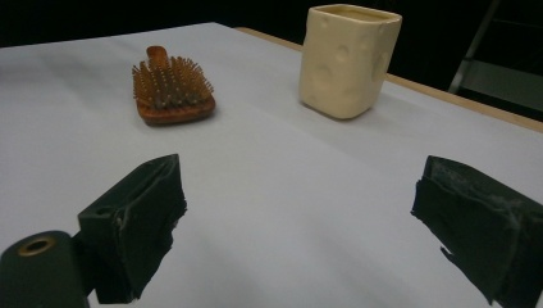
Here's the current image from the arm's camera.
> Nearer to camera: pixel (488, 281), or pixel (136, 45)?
pixel (488, 281)
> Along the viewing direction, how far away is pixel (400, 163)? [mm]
271mm
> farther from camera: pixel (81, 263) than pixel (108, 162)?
no
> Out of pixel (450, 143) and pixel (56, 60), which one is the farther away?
pixel (56, 60)
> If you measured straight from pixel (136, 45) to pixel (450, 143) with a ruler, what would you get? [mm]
525mm
